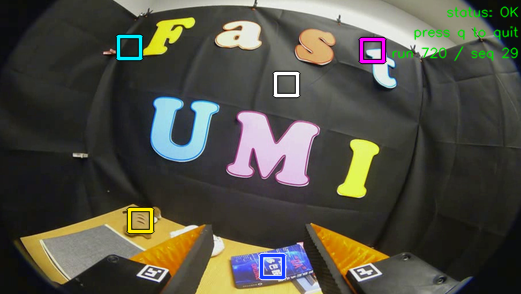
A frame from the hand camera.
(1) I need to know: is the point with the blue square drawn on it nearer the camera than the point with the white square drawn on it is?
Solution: Yes
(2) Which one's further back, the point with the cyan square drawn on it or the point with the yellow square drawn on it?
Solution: The point with the cyan square drawn on it
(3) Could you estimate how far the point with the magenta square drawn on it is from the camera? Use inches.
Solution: 30.0 inches
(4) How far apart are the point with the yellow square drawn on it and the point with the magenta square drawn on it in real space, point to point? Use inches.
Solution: 57.5 inches
